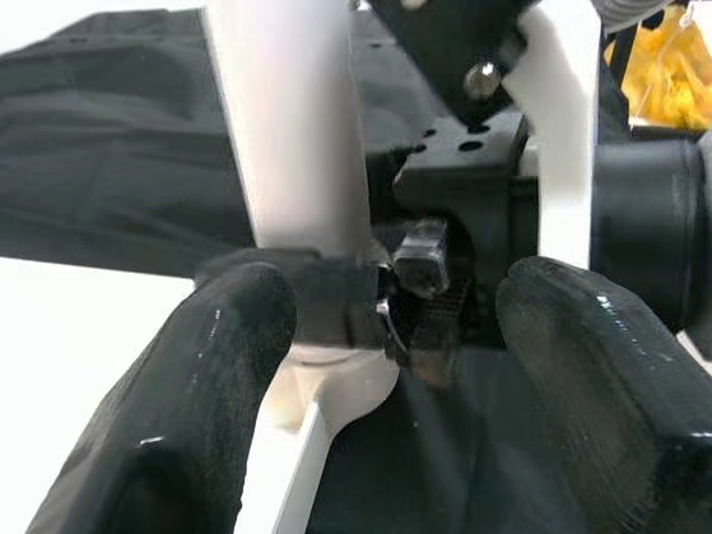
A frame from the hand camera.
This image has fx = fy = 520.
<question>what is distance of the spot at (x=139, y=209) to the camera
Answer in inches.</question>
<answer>Close to 11 in.</answer>
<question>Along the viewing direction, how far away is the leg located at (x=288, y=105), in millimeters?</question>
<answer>Around 126 mm.</answer>
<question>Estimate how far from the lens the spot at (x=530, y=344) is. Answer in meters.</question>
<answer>Roughly 0.09 m from the viewpoint.</answer>
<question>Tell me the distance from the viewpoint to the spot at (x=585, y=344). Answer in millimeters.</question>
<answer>The camera is 69 mm from the spot at (x=585, y=344).</answer>
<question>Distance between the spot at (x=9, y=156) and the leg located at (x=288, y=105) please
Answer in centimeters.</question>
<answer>It comes to 27 cm.</answer>
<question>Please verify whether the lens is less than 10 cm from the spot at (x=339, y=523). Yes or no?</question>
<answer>No</answer>
